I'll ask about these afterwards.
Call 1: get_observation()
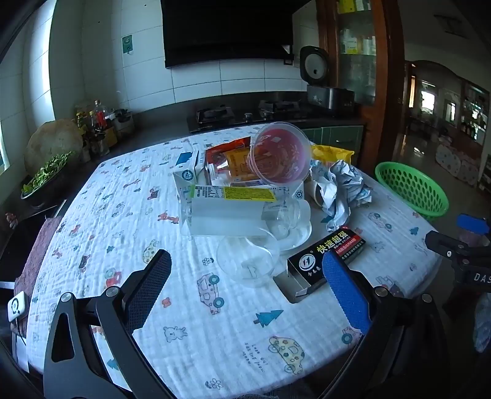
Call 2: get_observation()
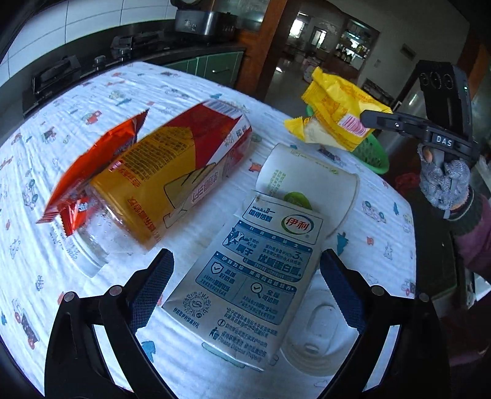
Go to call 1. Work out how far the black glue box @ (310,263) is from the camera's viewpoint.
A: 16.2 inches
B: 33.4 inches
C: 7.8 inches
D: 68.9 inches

C

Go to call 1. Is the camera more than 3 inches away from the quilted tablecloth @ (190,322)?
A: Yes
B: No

A

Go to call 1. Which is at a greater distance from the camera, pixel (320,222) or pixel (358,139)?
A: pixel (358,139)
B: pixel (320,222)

A

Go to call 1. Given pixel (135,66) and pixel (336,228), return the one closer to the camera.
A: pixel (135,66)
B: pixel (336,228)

B

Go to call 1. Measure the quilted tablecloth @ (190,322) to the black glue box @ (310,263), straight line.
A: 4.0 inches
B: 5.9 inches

B

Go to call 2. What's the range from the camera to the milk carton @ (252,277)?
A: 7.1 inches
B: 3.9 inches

B

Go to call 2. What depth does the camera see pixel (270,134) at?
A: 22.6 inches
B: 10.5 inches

B

